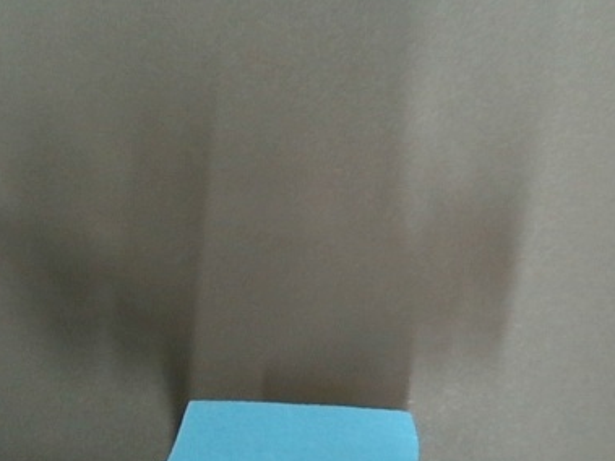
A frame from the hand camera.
As seen in the photo, which lies farther from the camera: the spot at pixel (116,460) or the spot at pixel (244,414)? Answer: the spot at pixel (116,460)
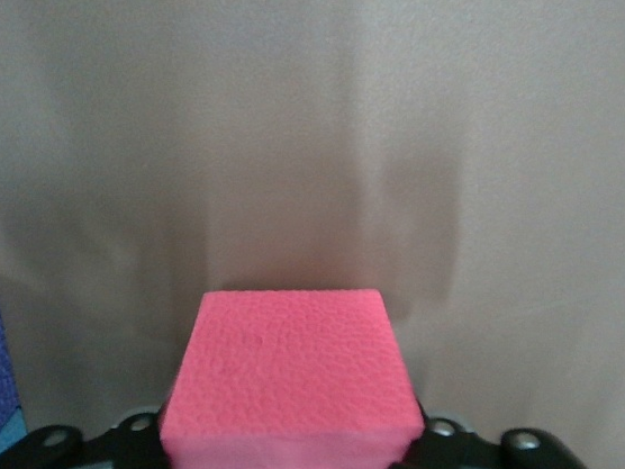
As seen in the photo, which lies farther from the camera: the spot at pixel (514,393) or the spot at pixel (574,98)? Answer: the spot at pixel (514,393)
